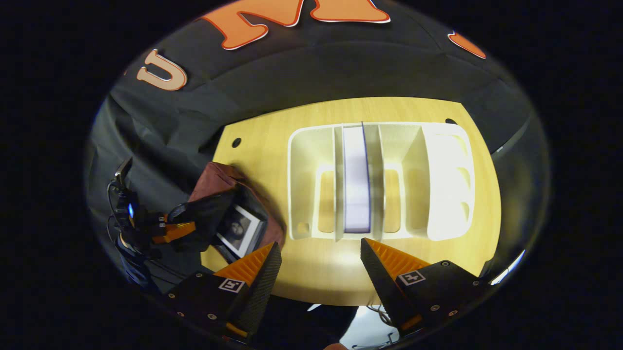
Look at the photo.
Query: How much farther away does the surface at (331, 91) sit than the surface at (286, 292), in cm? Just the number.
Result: 10.6
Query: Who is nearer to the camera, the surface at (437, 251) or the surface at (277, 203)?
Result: surface at (437, 251)
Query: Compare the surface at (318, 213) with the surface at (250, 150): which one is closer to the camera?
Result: surface at (318, 213)
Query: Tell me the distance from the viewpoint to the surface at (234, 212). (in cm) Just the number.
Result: 43.7
